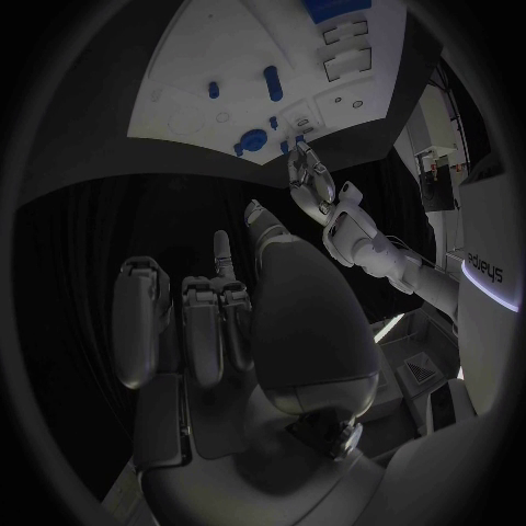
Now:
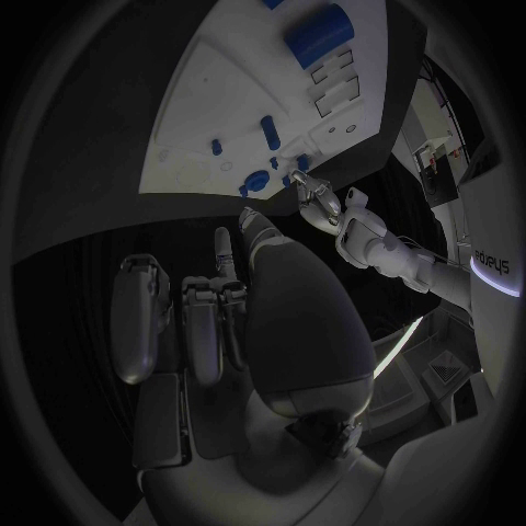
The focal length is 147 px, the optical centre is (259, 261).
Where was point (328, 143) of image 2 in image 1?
[332, 113]
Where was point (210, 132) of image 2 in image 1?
[209, 72]
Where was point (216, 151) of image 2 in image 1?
[213, 95]
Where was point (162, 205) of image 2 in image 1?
[151, 154]
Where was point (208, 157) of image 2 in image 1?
[204, 102]
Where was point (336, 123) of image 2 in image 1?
[343, 94]
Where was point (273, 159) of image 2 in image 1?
[273, 119]
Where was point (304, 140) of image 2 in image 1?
[307, 104]
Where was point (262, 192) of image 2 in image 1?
[258, 154]
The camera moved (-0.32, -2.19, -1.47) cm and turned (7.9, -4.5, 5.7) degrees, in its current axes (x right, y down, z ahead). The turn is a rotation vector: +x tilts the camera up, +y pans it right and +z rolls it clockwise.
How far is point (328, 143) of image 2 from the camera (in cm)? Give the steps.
Same point in image 1: (332, 113)
Lens distortion: too large to triangulate
Depth ≈ 26.1 cm
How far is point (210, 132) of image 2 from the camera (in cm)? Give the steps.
Same point in image 1: (209, 72)
Lens distortion: too large to triangulate
Depth ≈ 15.3 cm
